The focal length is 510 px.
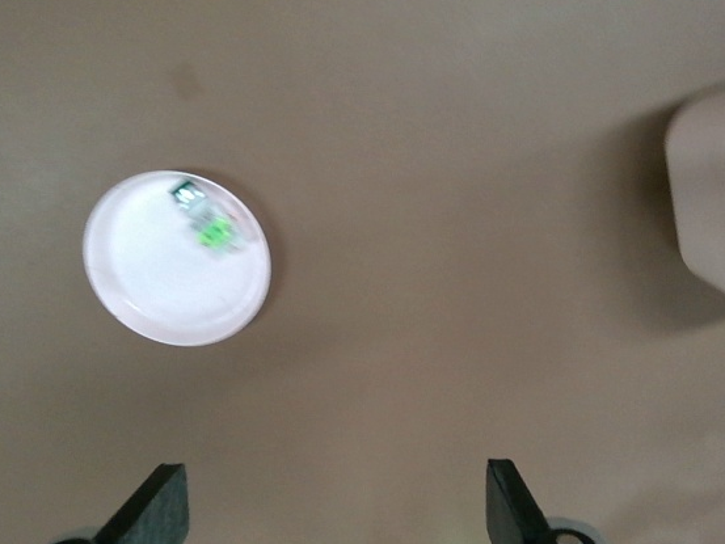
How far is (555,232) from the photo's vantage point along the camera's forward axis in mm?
542

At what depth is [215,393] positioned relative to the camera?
58.5 centimetres

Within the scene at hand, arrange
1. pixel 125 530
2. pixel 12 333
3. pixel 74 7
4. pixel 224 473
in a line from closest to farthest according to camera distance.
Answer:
pixel 125 530 < pixel 74 7 < pixel 12 333 < pixel 224 473

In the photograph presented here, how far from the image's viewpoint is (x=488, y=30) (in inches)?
19.09

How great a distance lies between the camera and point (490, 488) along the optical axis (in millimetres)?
139

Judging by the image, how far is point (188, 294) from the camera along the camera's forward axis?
0.548 meters

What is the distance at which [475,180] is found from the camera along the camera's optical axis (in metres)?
0.524

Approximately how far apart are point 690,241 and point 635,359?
0.506ft

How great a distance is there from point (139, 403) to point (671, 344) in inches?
24.52

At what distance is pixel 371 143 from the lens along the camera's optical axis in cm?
51.2

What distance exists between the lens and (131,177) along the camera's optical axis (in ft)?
1.692

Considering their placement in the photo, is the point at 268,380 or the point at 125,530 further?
the point at 268,380

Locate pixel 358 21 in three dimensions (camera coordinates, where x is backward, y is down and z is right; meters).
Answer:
(-0.480, -0.236, -0.004)

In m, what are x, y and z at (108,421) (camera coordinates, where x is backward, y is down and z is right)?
(-0.592, 0.175, -0.297)

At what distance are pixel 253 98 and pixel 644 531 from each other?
71.9cm

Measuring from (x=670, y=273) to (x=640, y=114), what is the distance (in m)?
0.180

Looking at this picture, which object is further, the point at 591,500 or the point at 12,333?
the point at 591,500

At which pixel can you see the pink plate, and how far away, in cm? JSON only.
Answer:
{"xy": [144, 292], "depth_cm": 54.6}
